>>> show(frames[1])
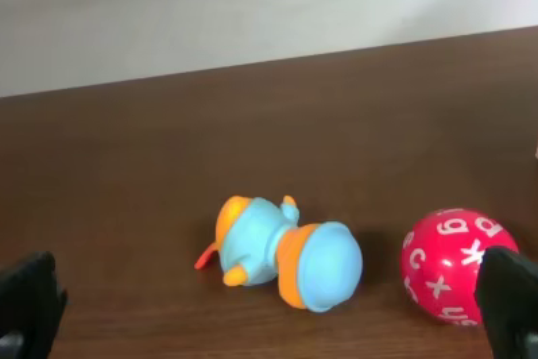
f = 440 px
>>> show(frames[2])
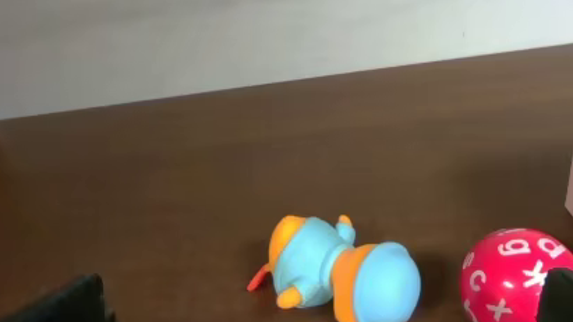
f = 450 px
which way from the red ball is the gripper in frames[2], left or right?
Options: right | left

left

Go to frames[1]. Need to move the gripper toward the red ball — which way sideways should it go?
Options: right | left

right

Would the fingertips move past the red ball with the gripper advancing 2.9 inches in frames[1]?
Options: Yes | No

No

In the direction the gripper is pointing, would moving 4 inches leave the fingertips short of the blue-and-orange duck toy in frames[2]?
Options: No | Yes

Yes

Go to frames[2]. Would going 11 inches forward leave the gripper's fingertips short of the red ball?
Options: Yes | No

No

